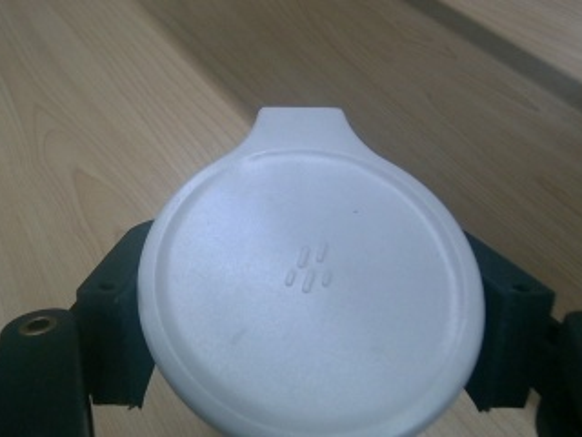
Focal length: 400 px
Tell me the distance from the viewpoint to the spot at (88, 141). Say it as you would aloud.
thirty-six centimetres
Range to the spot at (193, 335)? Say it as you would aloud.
eight centimetres
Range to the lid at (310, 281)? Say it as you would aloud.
eight centimetres
